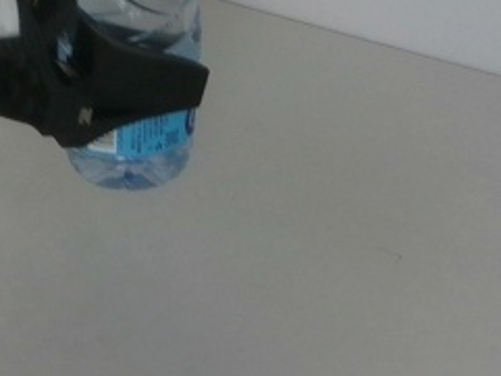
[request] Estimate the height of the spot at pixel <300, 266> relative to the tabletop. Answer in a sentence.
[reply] Relative to the tabletop, the height of the spot at pixel <300, 266> is 0.0 centimeters.
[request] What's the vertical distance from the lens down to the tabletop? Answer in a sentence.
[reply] The lens's height over the tabletop is 37.2 centimeters.
